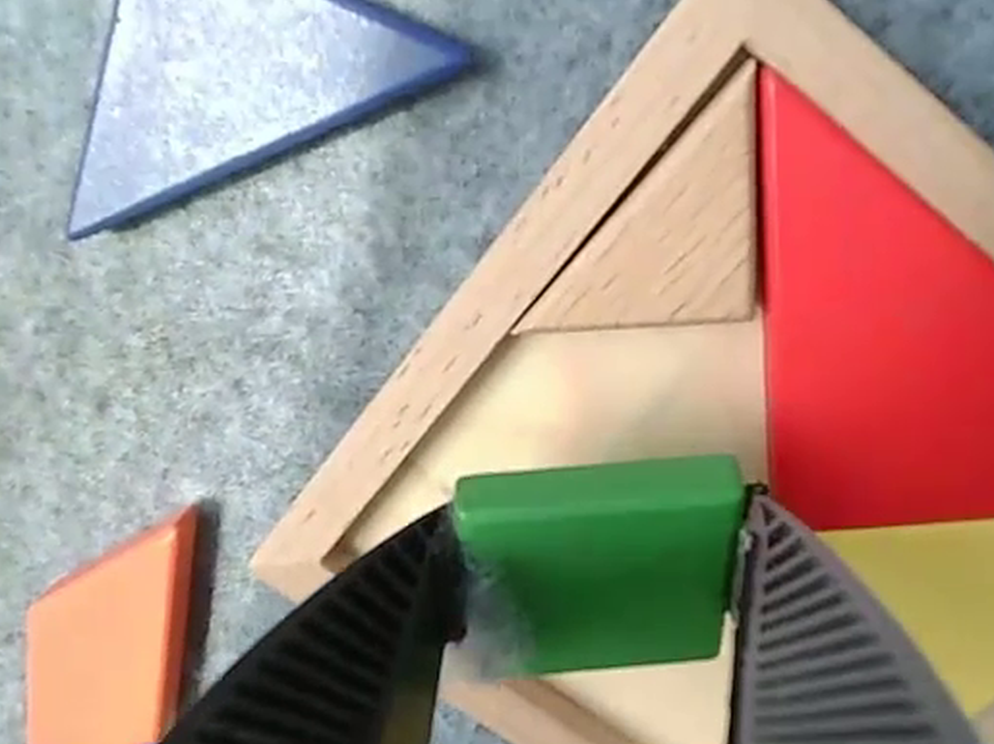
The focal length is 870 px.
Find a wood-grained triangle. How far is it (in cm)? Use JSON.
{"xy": [668, 228], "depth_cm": 11.8}
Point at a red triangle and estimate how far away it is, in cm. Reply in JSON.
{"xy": [900, 344], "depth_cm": 12.2}
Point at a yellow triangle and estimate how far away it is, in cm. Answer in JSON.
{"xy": [958, 598], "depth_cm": 13.7}
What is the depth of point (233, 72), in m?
0.12
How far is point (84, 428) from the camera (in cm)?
15.0
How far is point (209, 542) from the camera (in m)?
0.16
